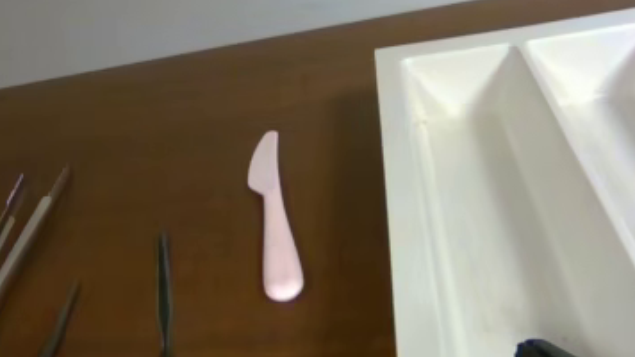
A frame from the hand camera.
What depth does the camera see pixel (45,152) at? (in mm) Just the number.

490

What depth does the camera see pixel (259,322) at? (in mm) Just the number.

303

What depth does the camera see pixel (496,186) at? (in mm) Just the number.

354

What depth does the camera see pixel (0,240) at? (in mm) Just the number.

396

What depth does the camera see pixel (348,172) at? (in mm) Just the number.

390

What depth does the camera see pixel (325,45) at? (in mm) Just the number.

550

